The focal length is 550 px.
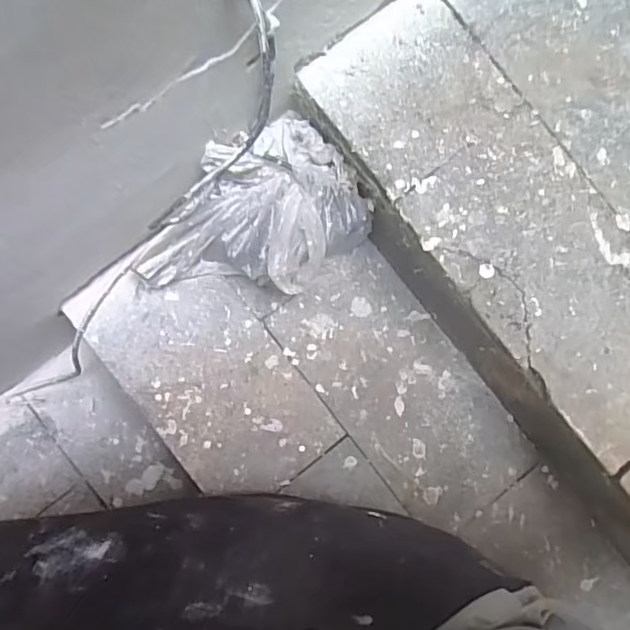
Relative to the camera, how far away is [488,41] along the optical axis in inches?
19.59

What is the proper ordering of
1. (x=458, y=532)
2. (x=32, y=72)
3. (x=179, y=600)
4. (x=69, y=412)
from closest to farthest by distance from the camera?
(x=32, y=72) → (x=179, y=600) → (x=458, y=532) → (x=69, y=412)

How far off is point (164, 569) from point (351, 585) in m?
0.142

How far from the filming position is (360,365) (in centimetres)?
58.7

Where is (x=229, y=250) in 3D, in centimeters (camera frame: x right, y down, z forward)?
(-8.2, -6.2, 52.5)

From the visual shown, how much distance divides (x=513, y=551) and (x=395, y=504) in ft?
0.441

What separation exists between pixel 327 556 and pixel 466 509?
22.0 centimetres

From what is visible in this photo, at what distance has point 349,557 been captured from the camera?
42.1 cm

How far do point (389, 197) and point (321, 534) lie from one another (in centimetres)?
28.9

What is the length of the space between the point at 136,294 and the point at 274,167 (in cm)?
20.3

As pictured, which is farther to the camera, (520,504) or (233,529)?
(520,504)

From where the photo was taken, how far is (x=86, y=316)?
0.567 meters

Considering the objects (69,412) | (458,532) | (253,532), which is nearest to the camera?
(253,532)

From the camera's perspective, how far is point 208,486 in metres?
0.563

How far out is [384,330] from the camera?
23.29 inches

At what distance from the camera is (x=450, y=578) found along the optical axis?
0.421 meters

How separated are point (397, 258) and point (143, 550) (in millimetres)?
371

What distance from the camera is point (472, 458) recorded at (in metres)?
0.586

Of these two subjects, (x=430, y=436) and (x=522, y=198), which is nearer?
(x=522, y=198)

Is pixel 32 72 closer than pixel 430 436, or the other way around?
pixel 32 72

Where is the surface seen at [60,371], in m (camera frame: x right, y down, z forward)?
(-0.314, 0.070, 0.676)

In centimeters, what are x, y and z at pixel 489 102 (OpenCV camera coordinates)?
(15.7, -19.1, 49.1)

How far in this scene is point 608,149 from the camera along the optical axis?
0.494 metres
